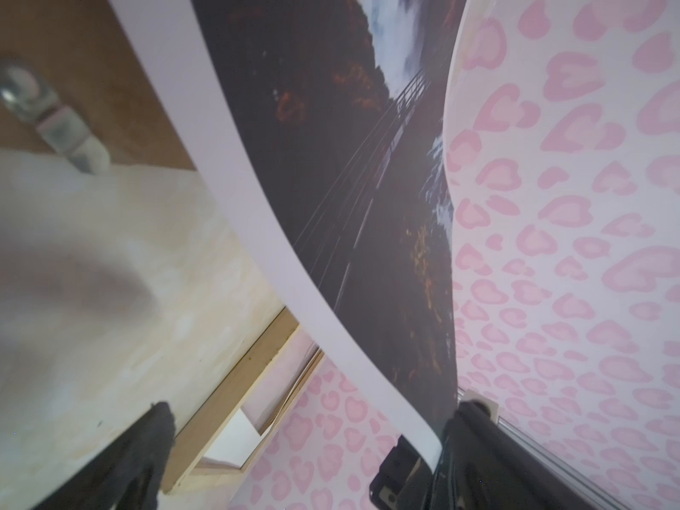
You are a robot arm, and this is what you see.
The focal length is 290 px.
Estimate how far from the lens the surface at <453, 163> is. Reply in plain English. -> The distance from the camera to the surface at <453, 163> is 20.9 in.
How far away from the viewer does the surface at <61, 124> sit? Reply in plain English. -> The surface at <61, 124> sits 2.1 in from the camera.
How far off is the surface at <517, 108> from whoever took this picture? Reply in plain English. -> The depth at the surface at <517, 108> is 17.2 in.
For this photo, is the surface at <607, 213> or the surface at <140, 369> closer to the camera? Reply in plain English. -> Of the surface at <140, 369> and the surface at <607, 213>, the one nearer the lens is the surface at <140, 369>.
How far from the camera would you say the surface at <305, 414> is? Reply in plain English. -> The depth of the surface at <305, 414> is 33.5 in.
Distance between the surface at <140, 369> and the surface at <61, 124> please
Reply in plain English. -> As the crow flies, the surface at <140, 369> to the surface at <61, 124> is 4.1 in.
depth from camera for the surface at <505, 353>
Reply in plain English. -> The surface at <505, 353> is at a depth of 29.9 in.
